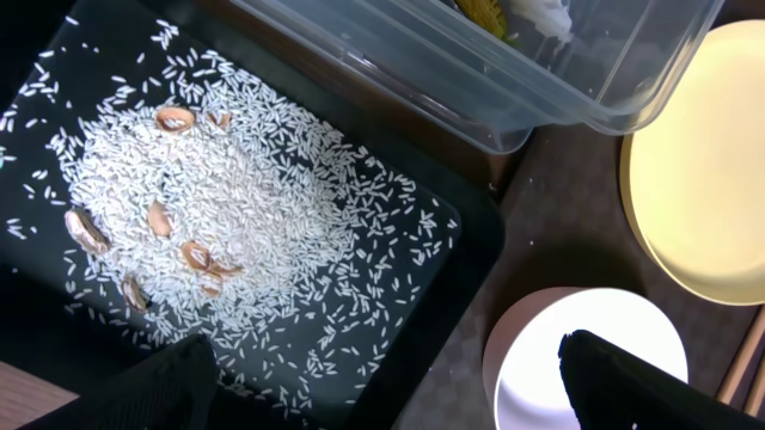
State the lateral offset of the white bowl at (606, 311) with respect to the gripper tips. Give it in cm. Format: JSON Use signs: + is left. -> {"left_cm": -13.8}
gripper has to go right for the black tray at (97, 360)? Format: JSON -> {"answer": false}
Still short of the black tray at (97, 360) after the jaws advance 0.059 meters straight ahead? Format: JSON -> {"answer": true}
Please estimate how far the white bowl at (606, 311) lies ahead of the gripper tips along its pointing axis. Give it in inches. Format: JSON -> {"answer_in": 4.7}
